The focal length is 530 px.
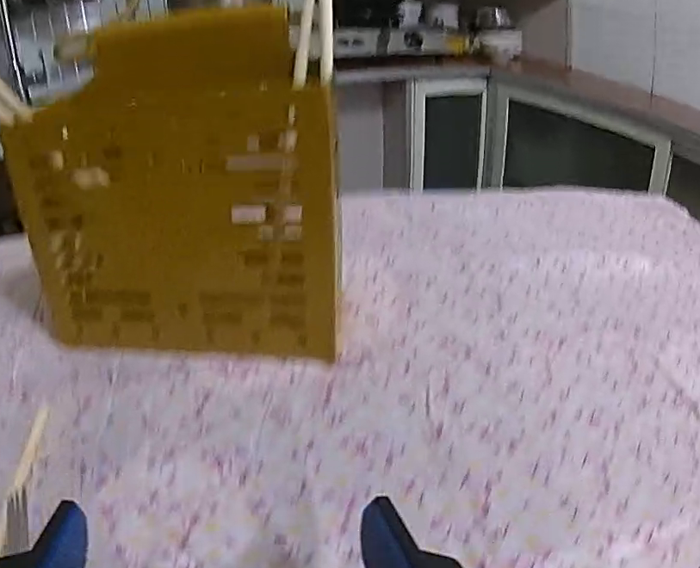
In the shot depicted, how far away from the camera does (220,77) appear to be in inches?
10.24

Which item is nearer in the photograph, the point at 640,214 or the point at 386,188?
the point at 640,214

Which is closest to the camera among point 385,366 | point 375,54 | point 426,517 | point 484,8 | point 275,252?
point 426,517

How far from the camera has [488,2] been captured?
1805mm

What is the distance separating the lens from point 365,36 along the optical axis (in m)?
1.18

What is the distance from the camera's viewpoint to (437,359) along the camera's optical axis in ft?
0.84

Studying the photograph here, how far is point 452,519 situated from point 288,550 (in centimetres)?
6.0

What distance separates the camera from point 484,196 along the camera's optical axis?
0.44 meters

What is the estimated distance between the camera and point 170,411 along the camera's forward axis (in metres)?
0.22

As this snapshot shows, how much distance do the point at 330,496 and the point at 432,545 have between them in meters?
0.04

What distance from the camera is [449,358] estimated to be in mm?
255

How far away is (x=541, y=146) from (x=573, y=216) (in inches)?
41.80

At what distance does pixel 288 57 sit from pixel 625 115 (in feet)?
3.73

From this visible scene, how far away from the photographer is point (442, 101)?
4.319 feet

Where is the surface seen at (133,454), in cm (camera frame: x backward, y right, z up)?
(-19.3, -8.6, -6.8)

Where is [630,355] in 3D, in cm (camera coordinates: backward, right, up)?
(-26.2, 15.7, -3.1)

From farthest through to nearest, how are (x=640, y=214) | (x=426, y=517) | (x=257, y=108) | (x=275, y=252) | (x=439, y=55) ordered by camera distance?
(x=439, y=55) > (x=640, y=214) > (x=275, y=252) > (x=257, y=108) > (x=426, y=517)

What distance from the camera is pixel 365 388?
0.774 feet

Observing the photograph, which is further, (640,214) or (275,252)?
(640,214)

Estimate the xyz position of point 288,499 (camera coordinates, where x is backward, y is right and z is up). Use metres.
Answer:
(-0.180, -0.021, -0.077)

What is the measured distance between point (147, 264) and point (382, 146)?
3.832 feet

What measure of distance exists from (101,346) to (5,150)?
0.12 meters

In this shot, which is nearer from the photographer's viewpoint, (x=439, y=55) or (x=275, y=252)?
(x=275, y=252)
